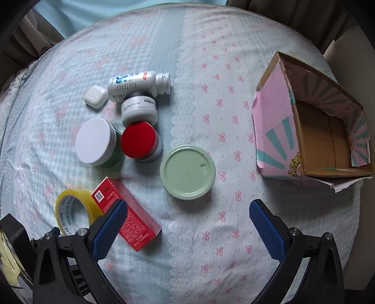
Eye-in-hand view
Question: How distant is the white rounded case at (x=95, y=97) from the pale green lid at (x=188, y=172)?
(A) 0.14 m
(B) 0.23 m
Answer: B

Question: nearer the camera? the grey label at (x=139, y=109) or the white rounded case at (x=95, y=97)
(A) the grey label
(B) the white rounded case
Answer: A

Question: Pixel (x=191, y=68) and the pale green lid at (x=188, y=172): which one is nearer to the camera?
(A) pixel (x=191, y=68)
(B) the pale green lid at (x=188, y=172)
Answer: B

